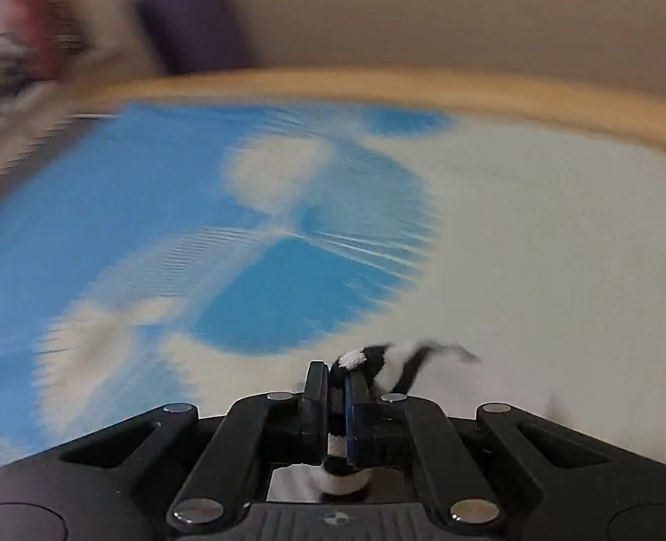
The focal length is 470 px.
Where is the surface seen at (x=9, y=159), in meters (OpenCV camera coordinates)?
(-0.772, -0.262, 0.900)

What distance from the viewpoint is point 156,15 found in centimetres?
87.3

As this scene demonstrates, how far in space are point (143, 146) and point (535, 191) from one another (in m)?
0.558

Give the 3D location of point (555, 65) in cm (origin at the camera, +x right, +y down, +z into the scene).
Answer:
(36.7, -33.9, 65.8)

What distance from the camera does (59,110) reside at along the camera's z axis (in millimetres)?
964

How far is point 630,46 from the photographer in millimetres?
552

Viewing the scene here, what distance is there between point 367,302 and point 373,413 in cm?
21.5

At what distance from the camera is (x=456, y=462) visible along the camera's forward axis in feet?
0.234

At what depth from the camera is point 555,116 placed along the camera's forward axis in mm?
389

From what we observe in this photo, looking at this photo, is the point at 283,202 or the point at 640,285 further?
the point at 283,202

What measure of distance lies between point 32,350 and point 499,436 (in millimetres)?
453

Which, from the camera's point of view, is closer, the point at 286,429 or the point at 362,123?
the point at 286,429

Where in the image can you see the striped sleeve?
(342,462)

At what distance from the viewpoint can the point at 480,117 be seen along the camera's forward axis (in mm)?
428

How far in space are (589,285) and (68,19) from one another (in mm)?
1193

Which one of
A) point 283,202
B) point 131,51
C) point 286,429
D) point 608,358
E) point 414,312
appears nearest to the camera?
point 286,429

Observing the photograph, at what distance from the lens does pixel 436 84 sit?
0.482 metres

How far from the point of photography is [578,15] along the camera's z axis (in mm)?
575
